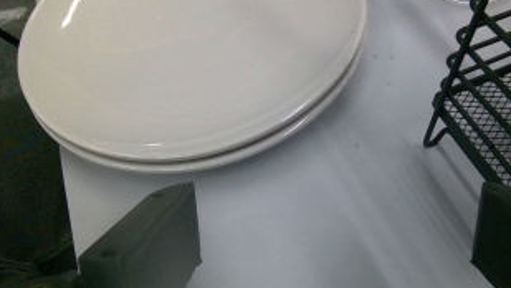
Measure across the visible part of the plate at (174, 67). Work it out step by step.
Physical size ≈ 17.7 cm
Opposite edges: (19, 71), (344, 71)
Size in the image = 344 - 19 = 325 px
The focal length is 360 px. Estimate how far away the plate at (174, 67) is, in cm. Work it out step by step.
Distance from the camera = focal length · physical size / size in the image = 360 · 17.7 / 325 = 19.6 cm
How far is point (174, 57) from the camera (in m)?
0.217
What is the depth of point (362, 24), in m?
0.192
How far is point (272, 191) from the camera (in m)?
0.179
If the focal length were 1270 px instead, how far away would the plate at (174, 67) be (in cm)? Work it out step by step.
Distance from the camera = focal length · physical size / size in the image = 1270 · 17.7 / 325 = 69.2 cm
